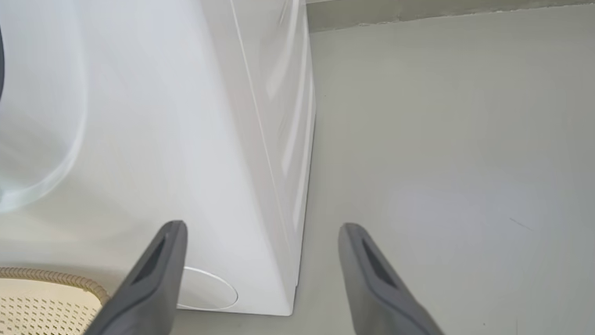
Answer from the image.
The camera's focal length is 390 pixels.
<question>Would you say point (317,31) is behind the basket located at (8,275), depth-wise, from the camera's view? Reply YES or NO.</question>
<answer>YES.</answer>
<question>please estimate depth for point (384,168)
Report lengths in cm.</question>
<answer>Depth: 60.4 cm.</answer>
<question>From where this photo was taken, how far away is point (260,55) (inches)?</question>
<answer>Close to 11.6 in.</answer>
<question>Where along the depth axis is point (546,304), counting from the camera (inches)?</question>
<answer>I'd estimate 17.2 in.</answer>
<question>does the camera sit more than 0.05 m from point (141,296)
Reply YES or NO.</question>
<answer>YES.</answer>
